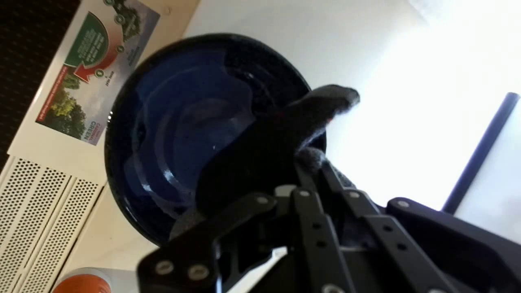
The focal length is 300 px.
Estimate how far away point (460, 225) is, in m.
0.108
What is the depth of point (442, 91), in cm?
40.9
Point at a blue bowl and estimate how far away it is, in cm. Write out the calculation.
Pixel: (216, 80)
Edge pixels: (113, 195), (259, 41)
Size in pixels = √((259 − 113)² + (195 − 41)²) = 212 px
Physical size ≈ 16.0 cm
Depth = focal length × physical size ÷ size in pixels = 300 × 16.0 ÷ 212 = 22.6 cm
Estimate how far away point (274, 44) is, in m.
0.303
